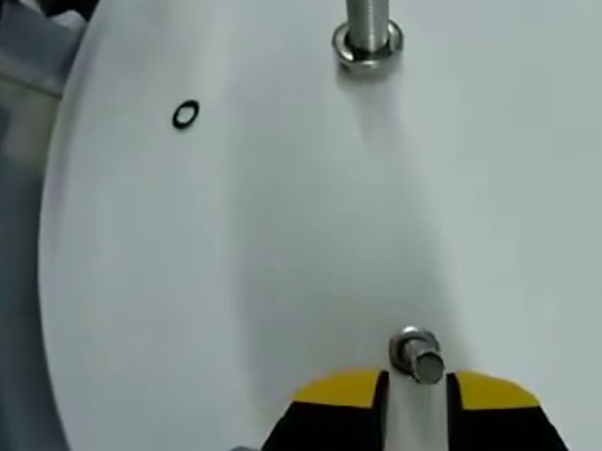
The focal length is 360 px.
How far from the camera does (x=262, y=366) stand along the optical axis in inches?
5.72

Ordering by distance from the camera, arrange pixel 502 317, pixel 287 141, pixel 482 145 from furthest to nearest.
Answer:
1. pixel 287 141
2. pixel 482 145
3. pixel 502 317

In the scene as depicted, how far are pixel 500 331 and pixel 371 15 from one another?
0.146m

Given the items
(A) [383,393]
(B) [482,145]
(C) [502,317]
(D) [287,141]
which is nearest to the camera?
(A) [383,393]

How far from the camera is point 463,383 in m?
0.091

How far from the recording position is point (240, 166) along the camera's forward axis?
17.3cm

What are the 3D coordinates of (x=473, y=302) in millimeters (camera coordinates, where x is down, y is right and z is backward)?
(32, 69, -130)

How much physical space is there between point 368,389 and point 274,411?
6.6 cm

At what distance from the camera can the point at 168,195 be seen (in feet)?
0.588

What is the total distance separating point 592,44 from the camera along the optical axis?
0.478 ft

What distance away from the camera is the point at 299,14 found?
7.69 inches

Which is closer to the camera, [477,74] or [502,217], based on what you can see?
[502,217]

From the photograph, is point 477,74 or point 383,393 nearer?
point 383,393

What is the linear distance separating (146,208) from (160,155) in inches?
1.20

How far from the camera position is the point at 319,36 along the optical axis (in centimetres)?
18.6

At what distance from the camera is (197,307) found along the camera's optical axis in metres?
0.160

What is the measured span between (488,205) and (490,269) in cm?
2.9

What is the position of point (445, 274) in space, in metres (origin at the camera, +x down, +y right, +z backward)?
(0.020, 0.058, -0.136)

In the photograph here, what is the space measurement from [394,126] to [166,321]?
0.472 feet

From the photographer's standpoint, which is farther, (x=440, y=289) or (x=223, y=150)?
(x=223, y=150)

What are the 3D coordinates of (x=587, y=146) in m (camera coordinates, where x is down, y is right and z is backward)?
(-0.041, 0.141, -0.133)

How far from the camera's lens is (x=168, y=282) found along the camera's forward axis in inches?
6.56

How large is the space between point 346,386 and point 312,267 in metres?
0.063
